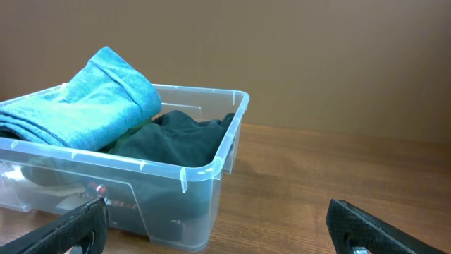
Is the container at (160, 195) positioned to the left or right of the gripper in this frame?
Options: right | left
left
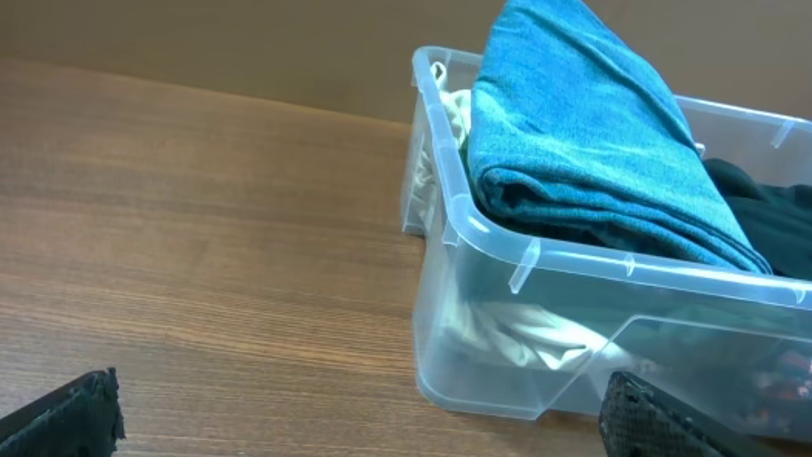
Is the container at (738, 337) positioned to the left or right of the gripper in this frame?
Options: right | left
right
